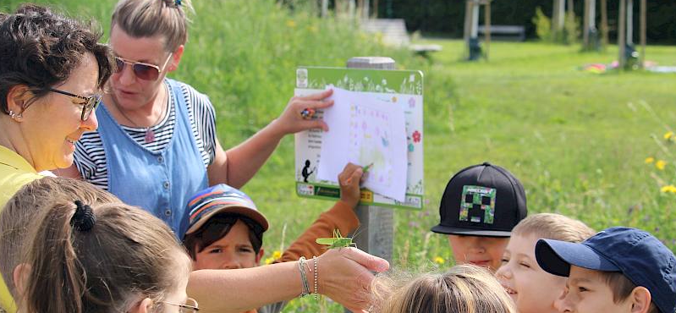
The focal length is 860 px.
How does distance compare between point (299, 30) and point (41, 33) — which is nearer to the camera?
point (41, 33)

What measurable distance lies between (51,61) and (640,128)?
9037 mm

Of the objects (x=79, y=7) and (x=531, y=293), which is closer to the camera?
(x=531, y=293)

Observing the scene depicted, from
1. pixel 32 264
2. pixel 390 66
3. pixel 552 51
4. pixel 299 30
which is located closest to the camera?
pixel 32 264

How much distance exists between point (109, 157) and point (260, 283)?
0.84 metres

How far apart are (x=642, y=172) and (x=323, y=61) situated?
3.99 meters

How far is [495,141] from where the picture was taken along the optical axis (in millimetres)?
9492

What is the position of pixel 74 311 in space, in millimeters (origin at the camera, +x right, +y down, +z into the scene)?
(-521, 307, 1710)

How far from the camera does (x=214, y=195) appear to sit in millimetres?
3082

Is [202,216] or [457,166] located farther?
[457,166]

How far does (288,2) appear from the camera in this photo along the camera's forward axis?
11.6 meters

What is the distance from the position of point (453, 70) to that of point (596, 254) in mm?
16226

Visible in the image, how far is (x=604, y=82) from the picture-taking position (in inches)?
568

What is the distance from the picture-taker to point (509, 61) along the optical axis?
2059 cm

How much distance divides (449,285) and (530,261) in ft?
3.11

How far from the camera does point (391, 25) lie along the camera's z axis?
85.2ft

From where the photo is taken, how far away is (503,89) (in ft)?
45.5

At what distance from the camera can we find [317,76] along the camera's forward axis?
11.0ft

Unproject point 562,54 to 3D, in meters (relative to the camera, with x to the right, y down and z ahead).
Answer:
(5.68, -2.58, 21.78)

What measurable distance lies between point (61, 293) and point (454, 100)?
9684 mm

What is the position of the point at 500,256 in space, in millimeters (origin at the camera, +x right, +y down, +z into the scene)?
(599, 370, 3172)

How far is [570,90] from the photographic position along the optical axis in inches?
526

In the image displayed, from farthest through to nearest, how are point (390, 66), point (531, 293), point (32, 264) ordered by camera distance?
point (390, 66) > point (531, 293) > point (32, 264)
